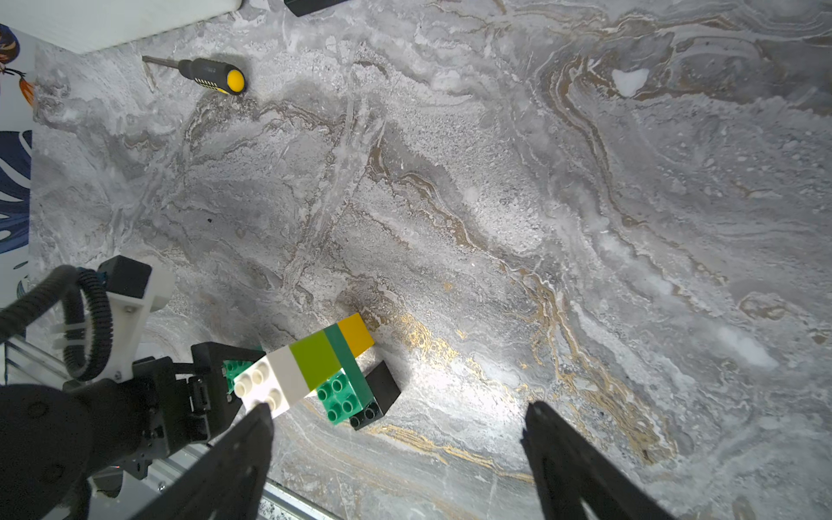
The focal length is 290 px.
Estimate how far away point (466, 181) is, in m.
0.24
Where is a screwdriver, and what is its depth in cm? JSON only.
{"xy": [221, 76], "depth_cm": 29.2}
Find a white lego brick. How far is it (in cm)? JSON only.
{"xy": [273, 383], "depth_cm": 17.0}
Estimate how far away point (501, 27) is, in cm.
22.8
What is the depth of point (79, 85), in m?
0.42
